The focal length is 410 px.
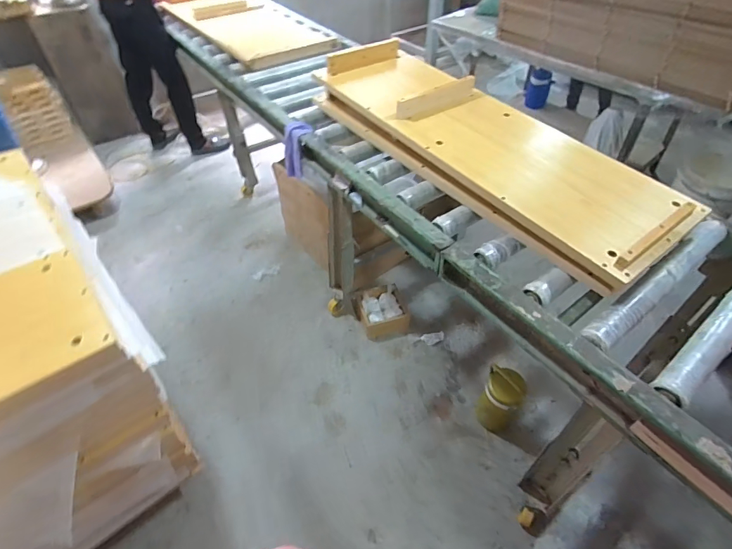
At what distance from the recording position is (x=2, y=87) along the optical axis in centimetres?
206.5

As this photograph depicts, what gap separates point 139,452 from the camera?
112.9 centimetres

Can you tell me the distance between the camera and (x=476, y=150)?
1.131 m

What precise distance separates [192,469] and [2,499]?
43.3 centimetres

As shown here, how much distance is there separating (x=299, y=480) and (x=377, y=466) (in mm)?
253

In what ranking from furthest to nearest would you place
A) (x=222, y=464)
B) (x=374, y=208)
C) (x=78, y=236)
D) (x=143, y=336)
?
(x=78, y=236) > (x=222, y=464) > (x=374, y=208) > (x=143, y=336)

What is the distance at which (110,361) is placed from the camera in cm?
92.2

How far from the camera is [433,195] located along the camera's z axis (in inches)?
46.08

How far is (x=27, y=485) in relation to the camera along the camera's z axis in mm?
959

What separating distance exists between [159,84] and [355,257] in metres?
1.709

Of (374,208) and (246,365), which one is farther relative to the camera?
(246,365)

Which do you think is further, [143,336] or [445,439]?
[445,439]

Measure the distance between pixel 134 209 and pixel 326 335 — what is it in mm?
1346

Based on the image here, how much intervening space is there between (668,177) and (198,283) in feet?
7.817

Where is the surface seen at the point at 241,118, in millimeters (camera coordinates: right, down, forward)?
(-617, -777, 2034)

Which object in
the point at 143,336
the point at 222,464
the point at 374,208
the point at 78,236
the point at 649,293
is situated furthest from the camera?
the point at 78,236

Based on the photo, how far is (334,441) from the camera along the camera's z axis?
1413 millimetres

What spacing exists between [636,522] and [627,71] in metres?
1.583

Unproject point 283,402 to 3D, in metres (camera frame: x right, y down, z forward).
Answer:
(-0.296, 0.460, 1.508)

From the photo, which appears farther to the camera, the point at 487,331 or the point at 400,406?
the point at 487,331

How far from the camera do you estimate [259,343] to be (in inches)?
67.06

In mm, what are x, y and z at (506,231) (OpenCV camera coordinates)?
(352, -109, 1010)

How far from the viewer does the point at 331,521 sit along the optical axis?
126.8cm
